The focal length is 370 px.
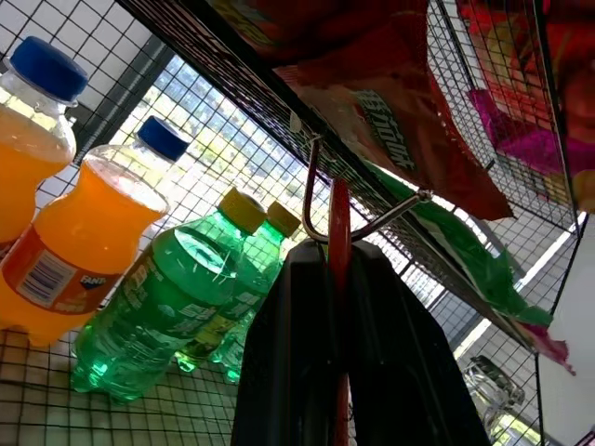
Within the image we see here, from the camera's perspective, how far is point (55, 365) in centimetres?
23.1

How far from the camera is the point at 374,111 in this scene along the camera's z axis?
0.103 metres

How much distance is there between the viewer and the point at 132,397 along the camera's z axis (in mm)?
244

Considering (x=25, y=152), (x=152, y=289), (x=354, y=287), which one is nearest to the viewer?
(x=354, y=287)

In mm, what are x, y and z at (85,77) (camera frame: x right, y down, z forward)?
(-112, -77, 191)

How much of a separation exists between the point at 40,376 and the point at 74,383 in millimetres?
19

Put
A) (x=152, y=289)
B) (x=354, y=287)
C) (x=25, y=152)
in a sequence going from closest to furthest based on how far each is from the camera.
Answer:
(x=354, y=287)
(x=25, y=152)
(x=152, y=289)

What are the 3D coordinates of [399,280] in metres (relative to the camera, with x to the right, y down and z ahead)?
(0.021, 0.012, 0.076)

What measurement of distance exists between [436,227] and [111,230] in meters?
0.180

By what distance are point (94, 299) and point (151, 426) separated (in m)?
0.095

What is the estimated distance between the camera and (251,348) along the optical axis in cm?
6.6

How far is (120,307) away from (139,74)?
0.503 m

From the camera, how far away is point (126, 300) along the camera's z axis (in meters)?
0.231

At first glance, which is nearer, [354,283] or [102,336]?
[354,283]

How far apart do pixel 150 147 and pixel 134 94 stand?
46.7 cm

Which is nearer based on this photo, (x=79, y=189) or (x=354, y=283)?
(x=354, y=283)

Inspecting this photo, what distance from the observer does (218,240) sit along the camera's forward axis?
235mm

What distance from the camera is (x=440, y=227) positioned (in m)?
0.147

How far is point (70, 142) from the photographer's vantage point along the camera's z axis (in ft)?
0.648

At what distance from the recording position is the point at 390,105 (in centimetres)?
9.6

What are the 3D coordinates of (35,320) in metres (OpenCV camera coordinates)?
(-0.159, 0.059, 0.220)

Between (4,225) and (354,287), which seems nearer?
(354,287)

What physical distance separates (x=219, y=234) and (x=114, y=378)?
11.6 cm
